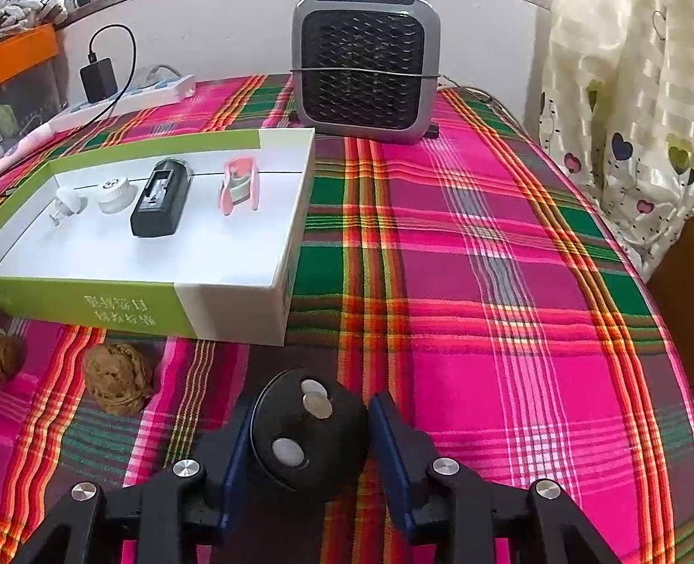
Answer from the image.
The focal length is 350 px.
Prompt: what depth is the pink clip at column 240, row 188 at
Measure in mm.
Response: 200

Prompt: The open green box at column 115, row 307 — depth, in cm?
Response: 12.3

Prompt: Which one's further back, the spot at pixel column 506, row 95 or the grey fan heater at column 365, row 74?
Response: spot at pixel column 506, row 95

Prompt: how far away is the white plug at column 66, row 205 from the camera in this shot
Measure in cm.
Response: 19.3

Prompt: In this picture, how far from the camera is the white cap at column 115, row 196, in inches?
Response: 7.7

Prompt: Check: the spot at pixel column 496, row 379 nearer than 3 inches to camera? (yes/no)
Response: No.

